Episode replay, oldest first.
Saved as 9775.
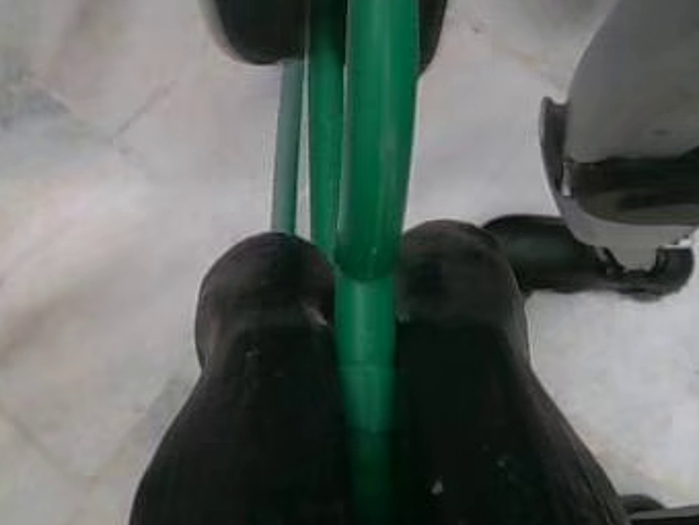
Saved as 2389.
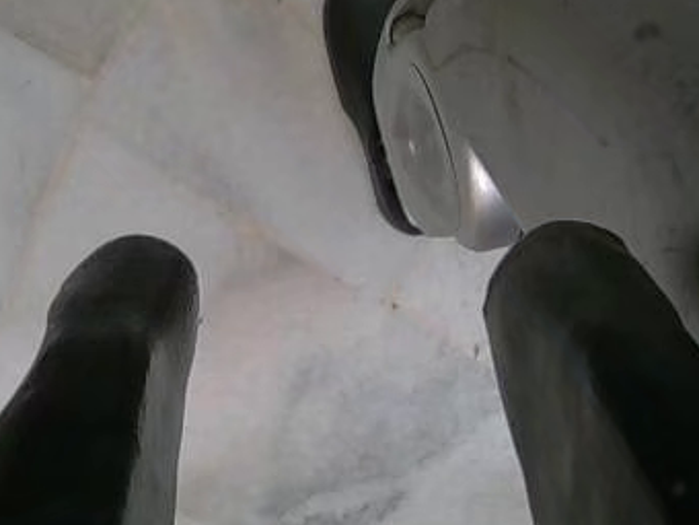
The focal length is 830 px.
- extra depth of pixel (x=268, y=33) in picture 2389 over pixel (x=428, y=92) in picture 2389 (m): 0.261
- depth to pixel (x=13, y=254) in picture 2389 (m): 0.582
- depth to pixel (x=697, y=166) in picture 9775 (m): 0.391
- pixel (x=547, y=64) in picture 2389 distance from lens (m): 0.163
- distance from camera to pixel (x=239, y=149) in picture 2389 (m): 0.573
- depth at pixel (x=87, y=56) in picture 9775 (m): 0.819
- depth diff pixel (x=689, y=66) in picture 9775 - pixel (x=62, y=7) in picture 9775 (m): -0.515
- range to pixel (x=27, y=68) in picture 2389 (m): 0.546
